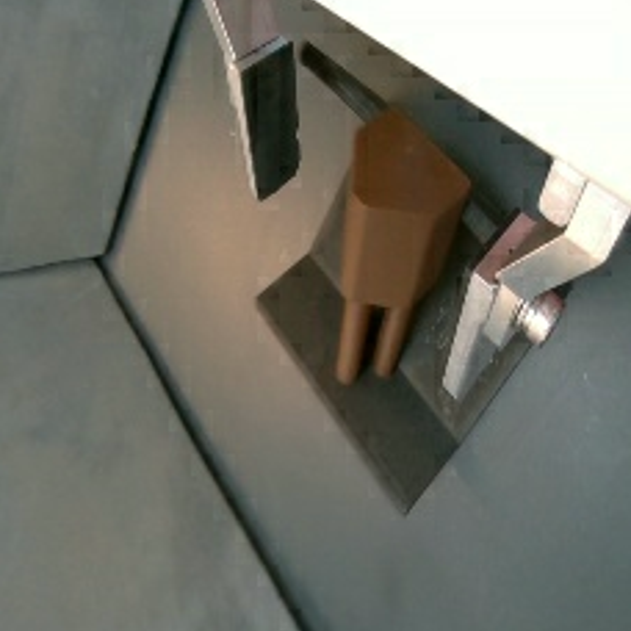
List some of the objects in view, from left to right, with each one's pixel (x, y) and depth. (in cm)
1. dark gray metal block: [397, 430], 22.0 cm
2. brown plastic plug: [405, 200], 14.3 cm

